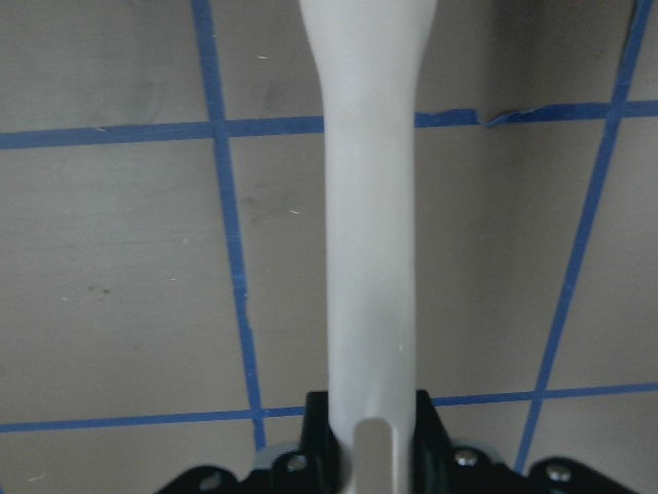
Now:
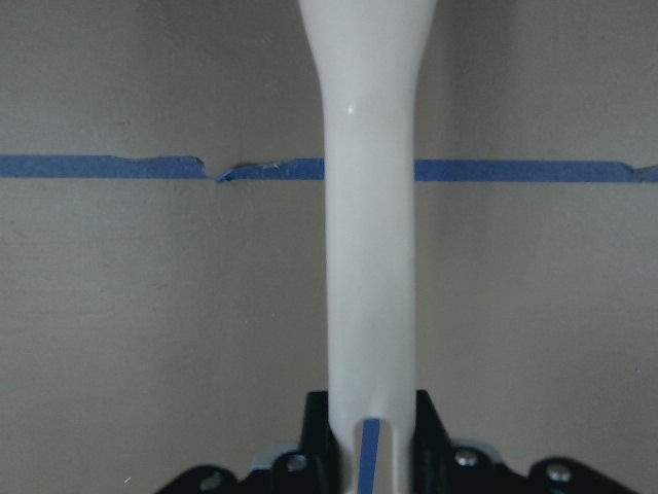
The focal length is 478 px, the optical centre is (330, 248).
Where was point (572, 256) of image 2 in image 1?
out of view
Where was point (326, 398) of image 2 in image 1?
on the gripper
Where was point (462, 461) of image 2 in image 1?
on the gripper
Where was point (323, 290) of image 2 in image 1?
[545, 207]
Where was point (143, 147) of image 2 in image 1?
[437, 103]
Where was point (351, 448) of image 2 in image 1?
moved
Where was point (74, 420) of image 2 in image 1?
hidden
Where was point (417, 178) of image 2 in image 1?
[631, 115]
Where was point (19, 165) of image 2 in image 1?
hidden
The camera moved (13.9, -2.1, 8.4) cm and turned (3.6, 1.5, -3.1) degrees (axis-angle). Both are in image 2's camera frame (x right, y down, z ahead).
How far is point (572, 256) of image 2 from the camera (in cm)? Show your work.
Match in image 1: out of view, so can't triangulate
Depth by eye ≈ 23.4 cm
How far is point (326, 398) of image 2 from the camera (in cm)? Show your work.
Match in image 1: it moves with the camera, so can't triangulate
Depth by eye ≈ 15.3 cm
